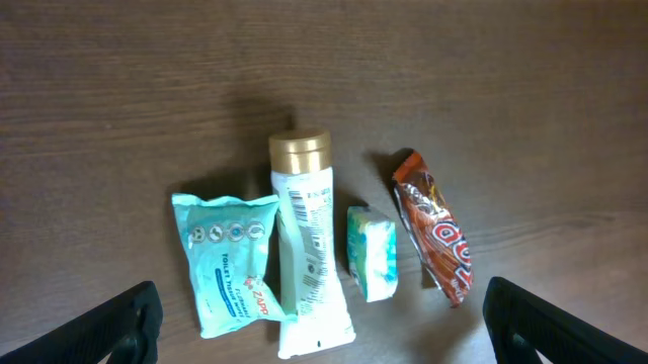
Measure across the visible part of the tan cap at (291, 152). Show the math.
Physical size ≈ 4.7 cm
Edge pixels: (270, 155), (330, 147)
Size in pixels = √((330 - 270)² + (155 - 147)²) = 61 px
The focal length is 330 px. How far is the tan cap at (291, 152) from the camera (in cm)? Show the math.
Distance from the camera = focal length × physical size / size in pixels = 330 × 4.7 / 61 = 25.4 cm
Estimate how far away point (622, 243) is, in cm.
46.2
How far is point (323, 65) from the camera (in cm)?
29.0
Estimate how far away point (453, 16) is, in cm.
32.1
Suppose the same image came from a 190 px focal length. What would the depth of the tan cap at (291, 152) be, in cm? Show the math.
Distance from the camera = focal length × physical size / size in pixels = 190 × 4.7 / 61 = 14.6 cm
